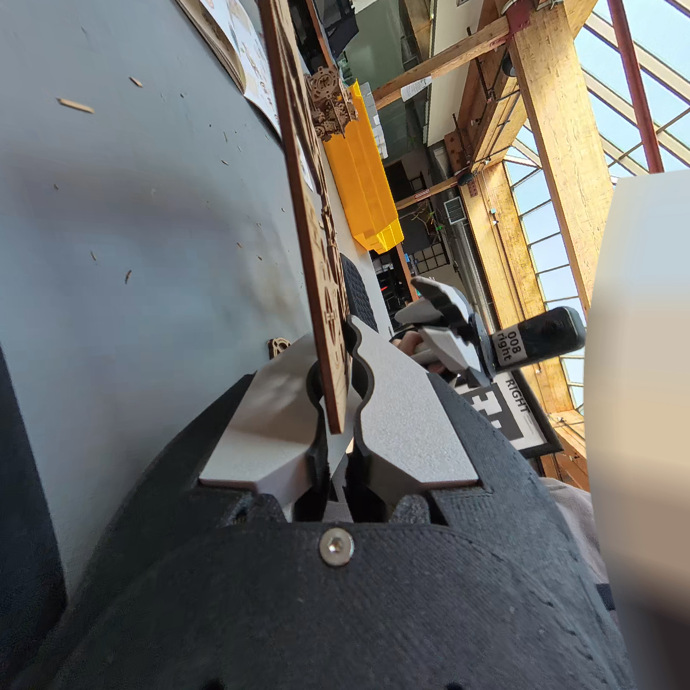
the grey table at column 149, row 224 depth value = 122 millimeters
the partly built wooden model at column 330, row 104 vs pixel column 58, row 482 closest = pixel column 58, row 482
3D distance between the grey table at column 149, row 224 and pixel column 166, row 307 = 37 millimeters
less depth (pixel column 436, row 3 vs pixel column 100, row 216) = pixel column 100, row 216
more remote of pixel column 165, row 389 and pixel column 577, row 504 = pixel column 577, row 504
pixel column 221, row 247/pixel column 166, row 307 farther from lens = pixel column 221, row 247
